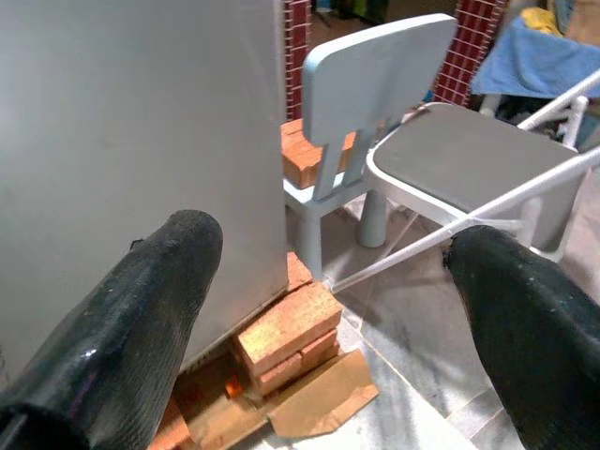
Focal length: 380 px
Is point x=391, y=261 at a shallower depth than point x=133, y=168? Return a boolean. False
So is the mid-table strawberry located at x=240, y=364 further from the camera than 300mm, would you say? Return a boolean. I can't spot any mid-table strawberry.
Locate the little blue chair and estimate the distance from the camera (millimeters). x=361, y=103, 665mm
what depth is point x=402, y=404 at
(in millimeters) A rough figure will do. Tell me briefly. Around 777mm.
